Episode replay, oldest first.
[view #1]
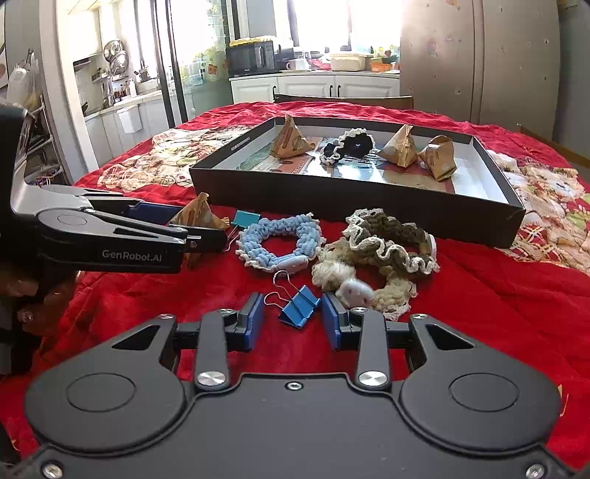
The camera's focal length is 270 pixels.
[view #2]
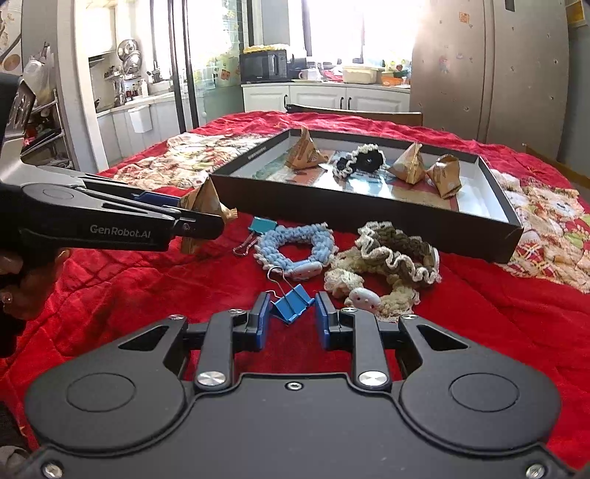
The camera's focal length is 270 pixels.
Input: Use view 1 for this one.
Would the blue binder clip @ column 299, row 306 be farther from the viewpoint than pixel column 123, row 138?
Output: no
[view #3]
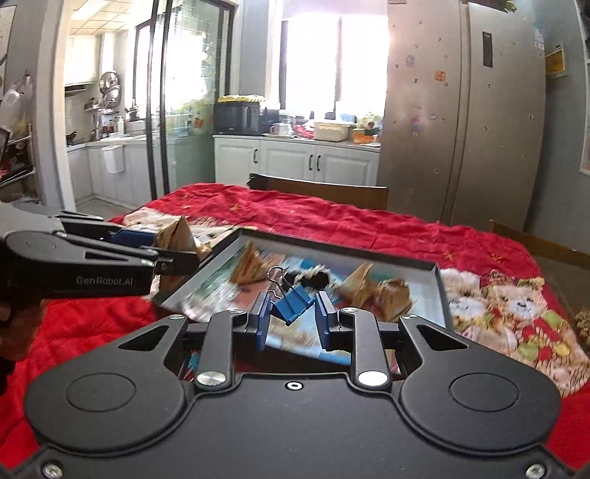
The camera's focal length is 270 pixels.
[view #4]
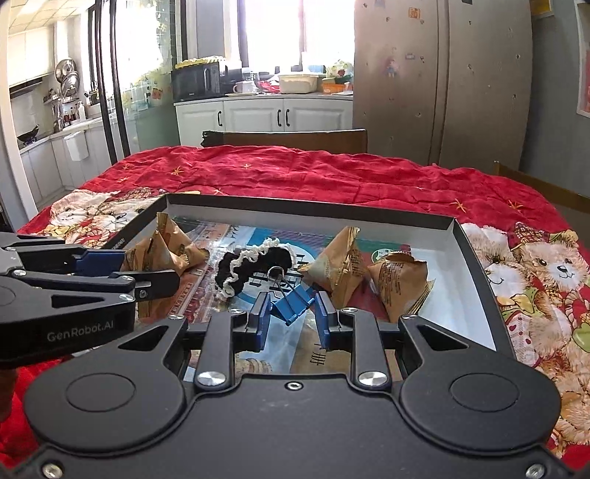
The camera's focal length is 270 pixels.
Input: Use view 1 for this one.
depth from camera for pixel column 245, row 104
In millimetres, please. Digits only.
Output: 698
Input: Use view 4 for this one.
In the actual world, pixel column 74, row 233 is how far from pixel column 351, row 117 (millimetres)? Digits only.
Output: 1565
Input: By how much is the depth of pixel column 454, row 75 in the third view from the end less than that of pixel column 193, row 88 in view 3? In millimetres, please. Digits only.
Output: 922
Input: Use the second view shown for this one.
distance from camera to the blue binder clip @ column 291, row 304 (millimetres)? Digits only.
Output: 141
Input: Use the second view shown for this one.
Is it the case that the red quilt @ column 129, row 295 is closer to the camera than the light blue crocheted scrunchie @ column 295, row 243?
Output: yes
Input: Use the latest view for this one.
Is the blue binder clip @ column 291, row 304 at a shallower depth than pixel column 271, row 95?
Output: yes
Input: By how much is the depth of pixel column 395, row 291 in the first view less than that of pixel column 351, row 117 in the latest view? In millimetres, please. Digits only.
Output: 1383
